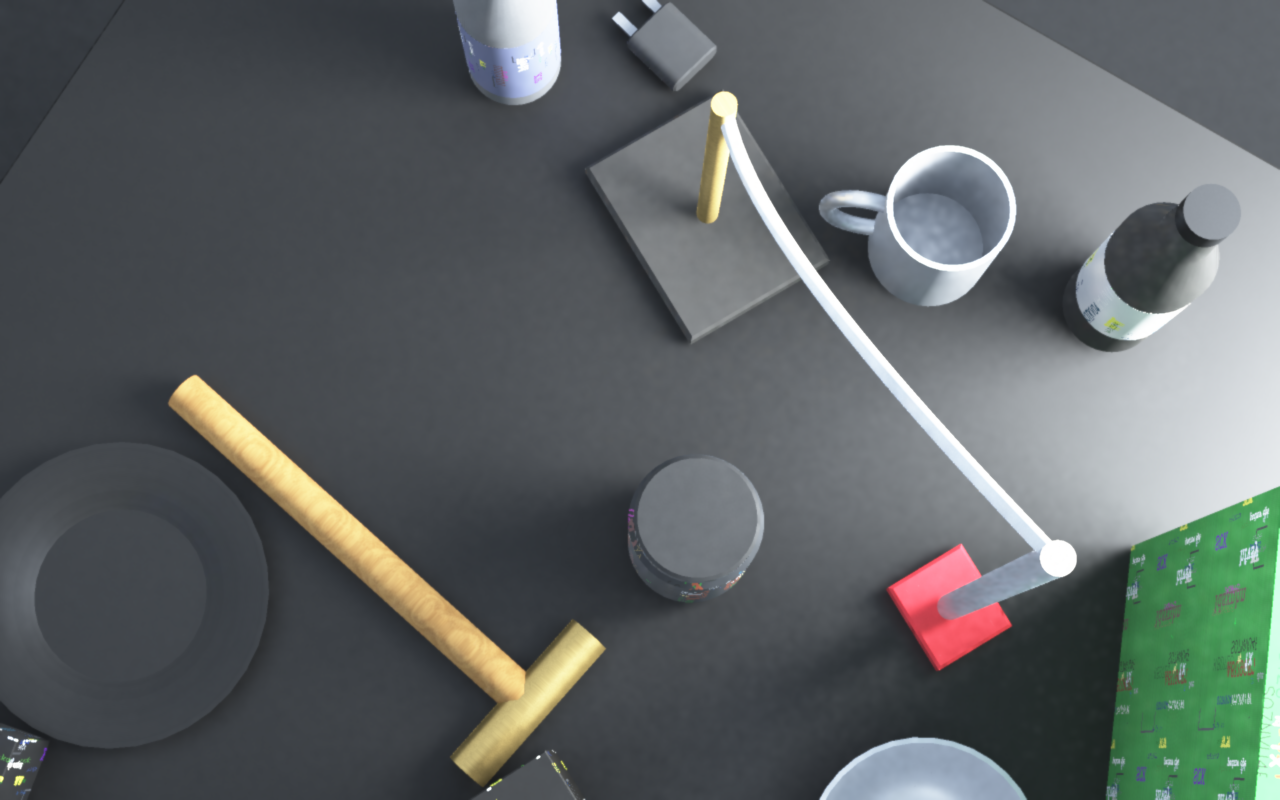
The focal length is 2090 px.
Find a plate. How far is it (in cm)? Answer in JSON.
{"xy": [125, 594], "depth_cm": 127.6}
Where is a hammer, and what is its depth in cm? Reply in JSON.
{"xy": [402, 589], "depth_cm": 125.6}
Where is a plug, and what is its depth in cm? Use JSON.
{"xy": [668, 44], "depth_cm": 132.2}
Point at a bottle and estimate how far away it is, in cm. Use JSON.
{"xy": [1149, 269], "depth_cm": 115.3}
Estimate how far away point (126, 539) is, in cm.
128.1
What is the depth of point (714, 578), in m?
1.158
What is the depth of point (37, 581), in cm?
127.7
